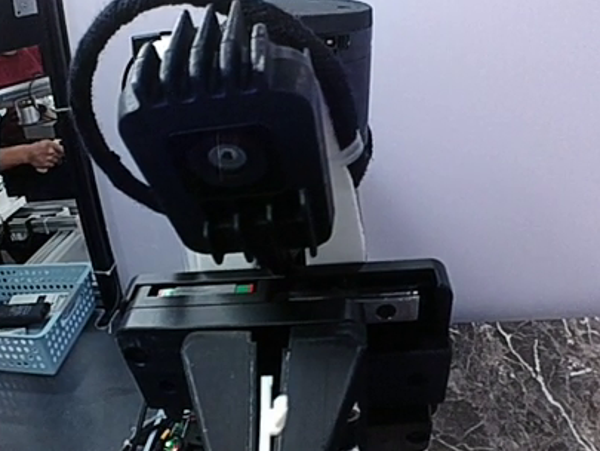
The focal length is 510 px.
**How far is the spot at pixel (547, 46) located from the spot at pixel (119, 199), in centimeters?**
I'd say 68.7cm.

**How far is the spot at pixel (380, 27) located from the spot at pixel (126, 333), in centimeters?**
I'd say 60.5cm.

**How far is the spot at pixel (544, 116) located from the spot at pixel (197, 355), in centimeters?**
I'd say 69.7cm.

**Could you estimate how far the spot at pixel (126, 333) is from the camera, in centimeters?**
The camera is 13.7cm from the spot at pixel (126, 333).

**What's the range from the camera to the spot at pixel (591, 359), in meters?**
Depth: 0.653m.

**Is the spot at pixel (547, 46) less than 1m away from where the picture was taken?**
yes

